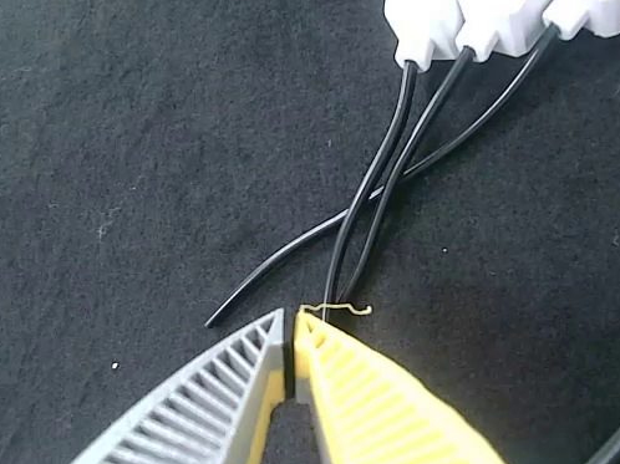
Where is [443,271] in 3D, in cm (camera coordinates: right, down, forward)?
(3.8, 1.1, 16.0)

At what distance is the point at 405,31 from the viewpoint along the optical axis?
16.3cm

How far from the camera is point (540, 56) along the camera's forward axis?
15.9 cm

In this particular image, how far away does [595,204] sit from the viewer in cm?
14.9

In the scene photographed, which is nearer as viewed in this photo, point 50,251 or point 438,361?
point 438,361

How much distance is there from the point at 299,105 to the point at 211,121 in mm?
35

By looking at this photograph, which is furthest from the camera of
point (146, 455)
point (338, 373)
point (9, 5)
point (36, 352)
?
point (9, 5)

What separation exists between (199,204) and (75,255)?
0.056m

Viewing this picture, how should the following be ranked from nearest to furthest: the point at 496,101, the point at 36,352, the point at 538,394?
the point at 538,394, the point at 496,101, the point at 36,352

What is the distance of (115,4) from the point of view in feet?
0.808

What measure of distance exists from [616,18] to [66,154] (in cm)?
20.0

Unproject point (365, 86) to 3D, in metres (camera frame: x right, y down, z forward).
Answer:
(0.018, -0.048, 0.187)

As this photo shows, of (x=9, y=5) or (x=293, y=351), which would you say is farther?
(x=9, y=5)

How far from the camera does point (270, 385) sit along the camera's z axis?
0.117 meters

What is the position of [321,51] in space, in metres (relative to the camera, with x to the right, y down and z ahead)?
(0.004, -0.063, 0.198)

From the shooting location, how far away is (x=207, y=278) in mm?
190

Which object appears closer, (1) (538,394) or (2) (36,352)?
(1) (538,394)

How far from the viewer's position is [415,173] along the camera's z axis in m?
0.169

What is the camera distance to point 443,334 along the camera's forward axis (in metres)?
0.155

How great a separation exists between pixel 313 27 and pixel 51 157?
12.0cm

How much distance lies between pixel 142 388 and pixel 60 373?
3.7 centimetres

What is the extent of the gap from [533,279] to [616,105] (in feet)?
0.174

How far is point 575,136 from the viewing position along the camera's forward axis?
156 millimetres
